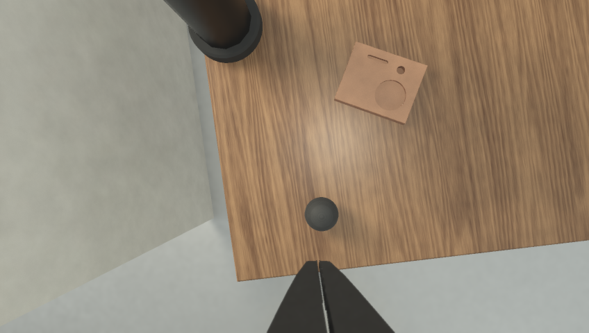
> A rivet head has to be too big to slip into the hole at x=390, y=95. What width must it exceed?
36 mm
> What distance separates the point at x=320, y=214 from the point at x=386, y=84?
173 mm
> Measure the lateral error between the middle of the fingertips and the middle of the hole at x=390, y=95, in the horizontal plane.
159 mm
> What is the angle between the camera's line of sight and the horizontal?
86°
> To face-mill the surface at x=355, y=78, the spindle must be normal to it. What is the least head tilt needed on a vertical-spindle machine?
0°
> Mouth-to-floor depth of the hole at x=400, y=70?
7 mm
